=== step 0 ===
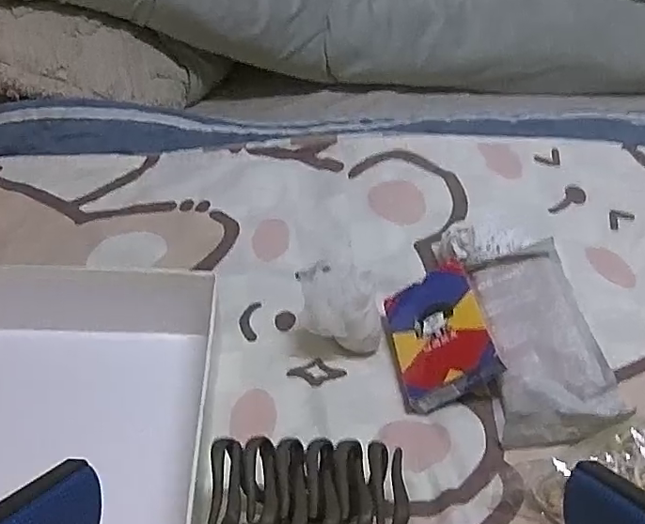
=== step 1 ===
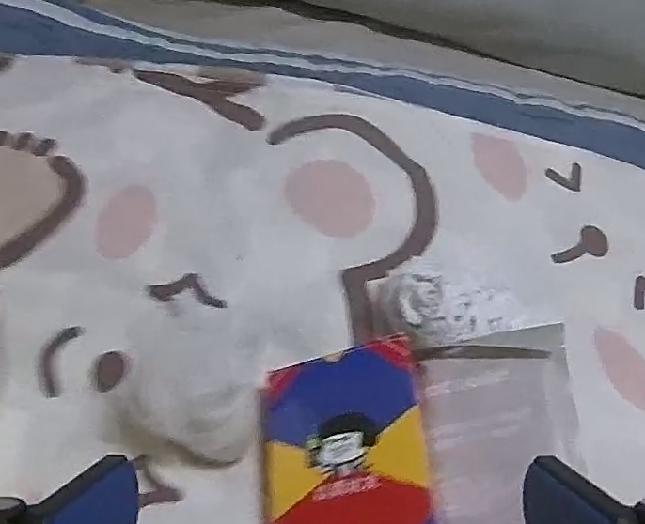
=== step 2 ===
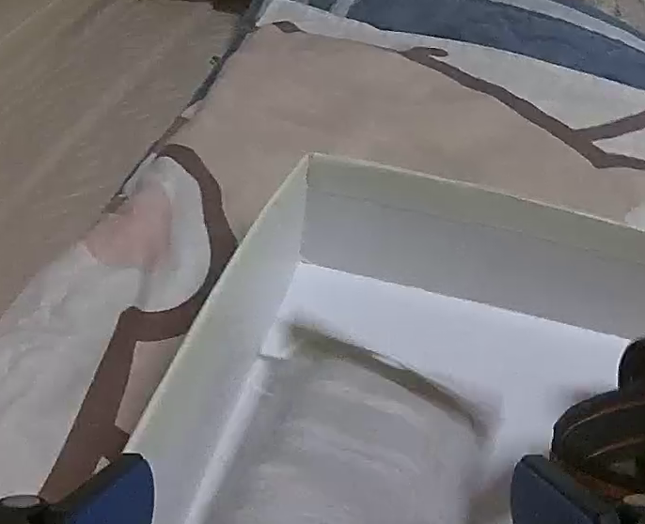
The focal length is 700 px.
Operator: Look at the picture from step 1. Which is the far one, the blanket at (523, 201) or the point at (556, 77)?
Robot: It would be the point at (556, 77).
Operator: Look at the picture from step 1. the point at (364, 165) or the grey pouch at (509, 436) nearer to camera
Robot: The nearer one is the grey pouch at (509, 436).
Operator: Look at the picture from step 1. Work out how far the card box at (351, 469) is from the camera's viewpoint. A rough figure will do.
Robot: Roughly 24 cm from the viewpoint.
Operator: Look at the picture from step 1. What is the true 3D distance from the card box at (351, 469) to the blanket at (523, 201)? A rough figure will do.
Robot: Straight line: 20 cm.
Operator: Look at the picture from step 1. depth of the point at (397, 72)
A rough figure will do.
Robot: 48 cm.
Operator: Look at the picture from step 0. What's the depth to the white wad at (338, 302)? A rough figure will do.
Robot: Looks like 44 cm.
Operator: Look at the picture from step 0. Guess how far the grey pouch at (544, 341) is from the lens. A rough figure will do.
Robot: Its depth is about 41 cm.
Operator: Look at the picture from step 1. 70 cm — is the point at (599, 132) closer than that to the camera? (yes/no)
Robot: yes
